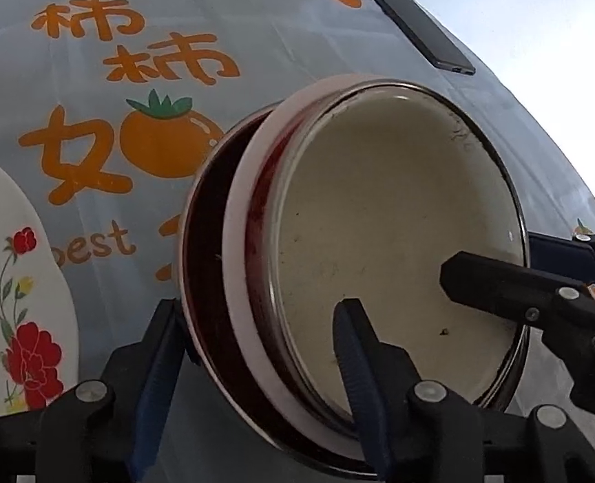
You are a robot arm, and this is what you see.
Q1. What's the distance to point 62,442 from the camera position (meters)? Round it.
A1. 0.06 m

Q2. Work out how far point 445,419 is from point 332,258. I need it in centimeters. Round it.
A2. 8 cm

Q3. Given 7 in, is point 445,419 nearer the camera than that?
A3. Yes

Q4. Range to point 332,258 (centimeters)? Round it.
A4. 15 cm

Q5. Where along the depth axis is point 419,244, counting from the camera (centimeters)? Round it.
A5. 15 cm

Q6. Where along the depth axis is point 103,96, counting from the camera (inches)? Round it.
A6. 8 in

